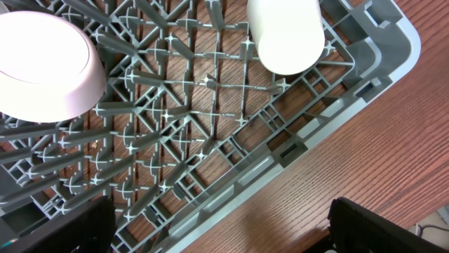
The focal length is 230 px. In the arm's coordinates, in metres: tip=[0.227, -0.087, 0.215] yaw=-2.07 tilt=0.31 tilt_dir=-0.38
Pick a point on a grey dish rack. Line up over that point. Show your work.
Grey dish rack: at (377, 48)
Spot straight below the gripper: (229, 132)
Error right in the picture ~ 0.154 m
Error up in the picture ~ 0.098 m
Picture right, in the arm's axes = (cos(yaw), sin(yaw)) = (cos(-2.07), sin(-2.07)) = (-0.479, -0.878)
Picture up, in the arm's axes = (-sin(yaw), cos(yaw)) = (0.878, -0.479)
Move = error right * picture right + error up * picture up = 0.154 * (-0.479, -0.878) + 0.098 * (0.878, -0.479) = (0.012, -0.182) m
Goal = tip + move = (0.227, -0.087) + (0.012, -0.182) = (0.239, -0.269) m
Length of the move = sqrt(0.012**2 + (-0.182)**2) = 0.182 m
Lined up to begin with (within 0.02 m)? 0.182 >= 0.02, so no
